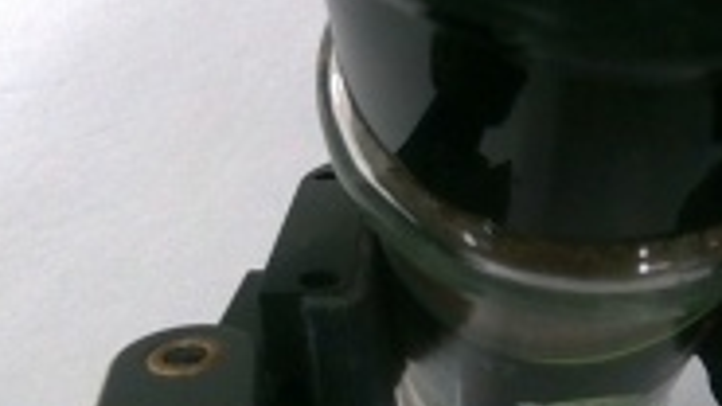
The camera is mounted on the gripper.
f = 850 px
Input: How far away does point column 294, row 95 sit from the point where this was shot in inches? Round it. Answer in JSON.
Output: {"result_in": 7}
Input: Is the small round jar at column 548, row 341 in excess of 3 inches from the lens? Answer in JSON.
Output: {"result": false}
